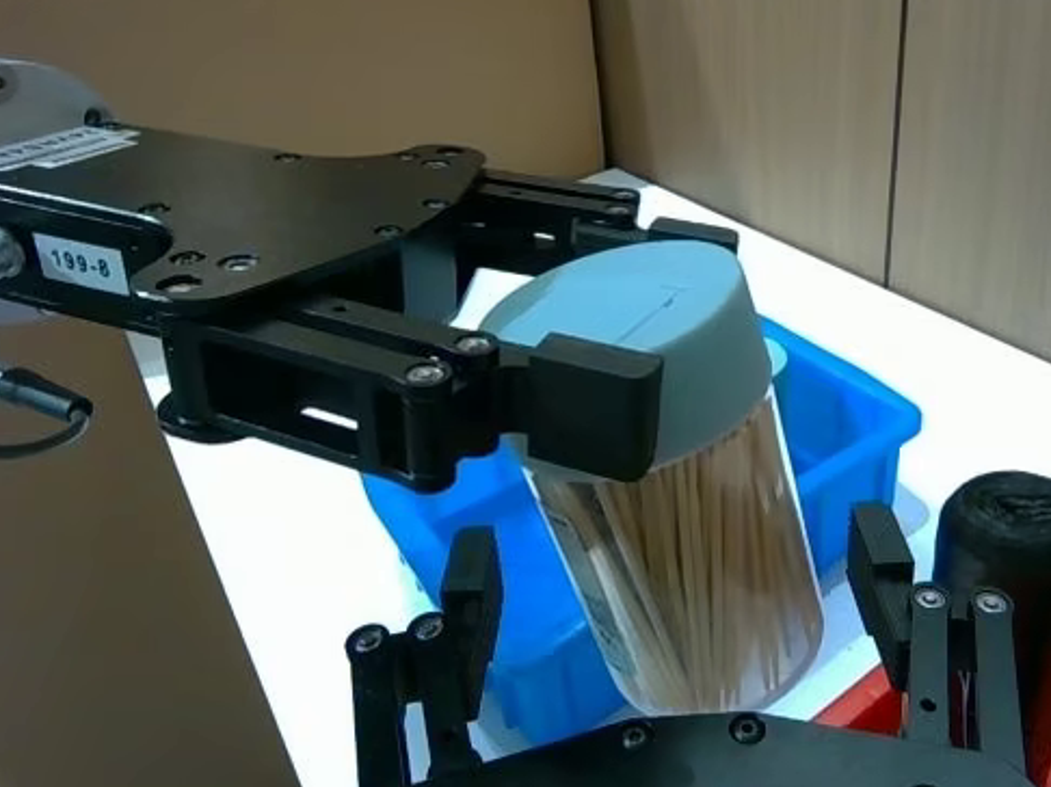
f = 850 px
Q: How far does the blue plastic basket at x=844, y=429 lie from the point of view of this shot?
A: It's 467 mm away.
